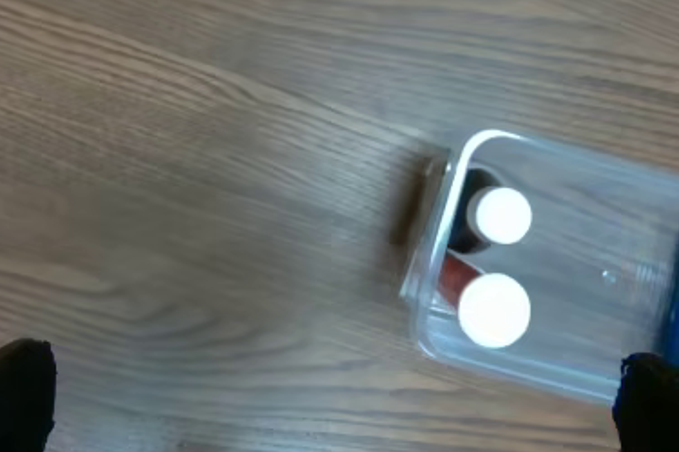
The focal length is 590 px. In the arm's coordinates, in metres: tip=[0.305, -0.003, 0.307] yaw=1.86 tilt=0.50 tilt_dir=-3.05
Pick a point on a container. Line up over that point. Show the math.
Container: pixel (594, 261)
Going straight down, the gripper lands at: (285, 229)
Offset right in the picture: about 0.227 m
Offset up in the picture: about -0.023 m
Picture right, in the arm's axes = (cos(yaw), sin(yaw)) = (cos(1.86), sin(1.86)) = (-0.285, 0.958)
Picture up, in the arm's axes = (-sin(yaw), cos(yaw)) = (-0.958, -0.285)
Move = offset right * picture right + offset up * picture up = 0.227 * (-0.285, 0.958) + (-0.023) * (-0.958, -0.285) = (-0.043, 0.224) m
New position = tip + move = (0.305, -0.003) + (-0.043, 0.224) = (0.262, 0.221) m
Length of the move = sqrt((-0.043)^2 + 0.224^2) = 0.228 m
Already lined up (within 0.02 m)? 0.228 >= 0.02, so no
